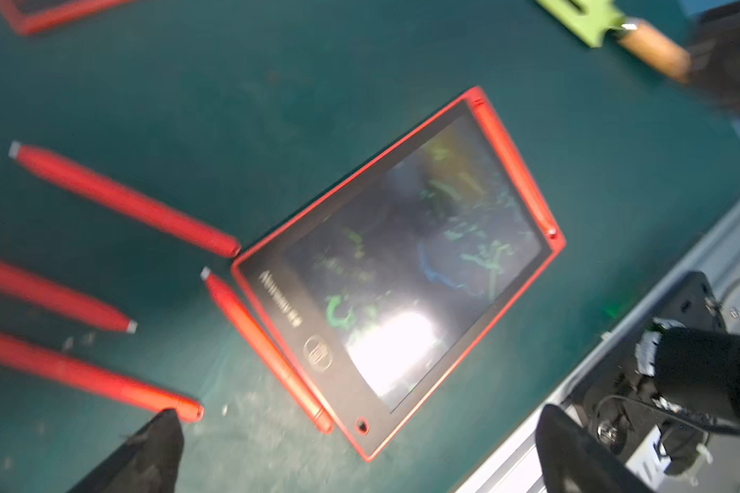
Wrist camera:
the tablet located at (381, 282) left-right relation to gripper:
right
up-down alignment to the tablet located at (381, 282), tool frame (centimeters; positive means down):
6
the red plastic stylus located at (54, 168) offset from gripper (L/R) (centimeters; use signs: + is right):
-16
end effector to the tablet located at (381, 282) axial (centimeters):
13
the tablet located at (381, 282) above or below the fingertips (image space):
above
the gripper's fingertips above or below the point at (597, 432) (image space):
above
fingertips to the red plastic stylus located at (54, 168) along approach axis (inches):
4
